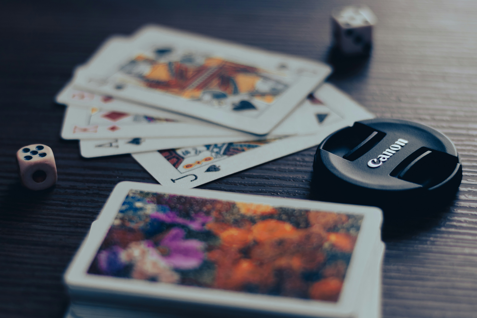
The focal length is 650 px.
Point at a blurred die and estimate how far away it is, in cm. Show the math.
Pixel: (353, 29)
Opposite edges: (351, 5), (355, 55)
Apparent size = √((355 - 351)² + (55 - 5)²) = 50 px
Real size ≈ 2.2 cm
Distance = focal length · real size / apparent size = 650 · 2.2 / 50 = 28.6 cm
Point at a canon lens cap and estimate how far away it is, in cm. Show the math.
Pixel: (387, 165)
Opposite edges: (314, 165), (460, 165)
Apparent size = 460 - 314 = 146 px
Real size ≈ 4.8 cm
Distance = focal length · real size / apparent size = 650 · 4.8 / 146 = 21.4 cm
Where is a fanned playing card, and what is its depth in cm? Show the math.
Pixel: (202, 77)
Opposite edges: (77, 69), (311, 90)
Apparent size = √((311 - 77)² + (90 - 69)²) = 235 px
Real size ≈ 9.8 cm
Distance = focal length · real size / apparent size = 650 · 9.8 / 235 = 27.1 cm
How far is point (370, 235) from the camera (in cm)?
18.7
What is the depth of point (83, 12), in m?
0.333
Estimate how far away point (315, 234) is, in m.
0.189
